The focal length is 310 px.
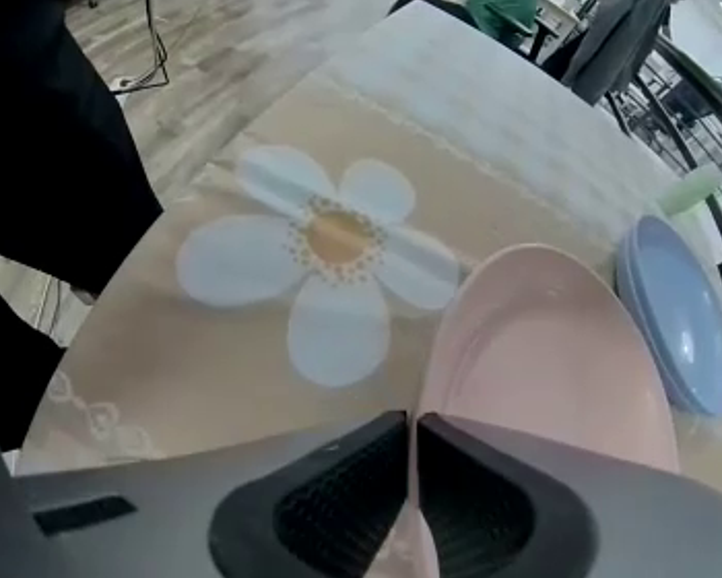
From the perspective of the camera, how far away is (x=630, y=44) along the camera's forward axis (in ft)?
2.21

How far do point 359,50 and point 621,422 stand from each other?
446 mm

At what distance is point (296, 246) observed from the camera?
197mm

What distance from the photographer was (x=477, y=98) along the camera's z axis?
1.111 feet

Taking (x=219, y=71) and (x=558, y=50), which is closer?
(x=558, y=50)

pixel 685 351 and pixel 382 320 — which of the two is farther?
pixel 685 351

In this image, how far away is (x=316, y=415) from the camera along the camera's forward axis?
0.535 feet

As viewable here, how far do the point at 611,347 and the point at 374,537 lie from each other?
7.77 inches

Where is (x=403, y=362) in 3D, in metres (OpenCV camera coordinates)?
(0.025, 0.044, 0.185)

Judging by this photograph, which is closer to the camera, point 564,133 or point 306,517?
point 306,517

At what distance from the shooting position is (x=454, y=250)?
0.23 m

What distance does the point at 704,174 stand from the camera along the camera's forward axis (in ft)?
1.01

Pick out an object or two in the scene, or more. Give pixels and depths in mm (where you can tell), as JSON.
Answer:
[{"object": "blue plate", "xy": [681, 312], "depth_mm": 270}, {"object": "pink plate", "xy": [555, 343]}]

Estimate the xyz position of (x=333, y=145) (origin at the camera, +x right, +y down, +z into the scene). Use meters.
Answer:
(-0.025, -0.116, 0.240)

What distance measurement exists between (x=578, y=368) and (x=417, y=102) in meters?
0.30

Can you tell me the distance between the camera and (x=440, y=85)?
0.33 m

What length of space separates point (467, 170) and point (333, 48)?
6.109ft

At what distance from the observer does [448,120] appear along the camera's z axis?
0.973 feet
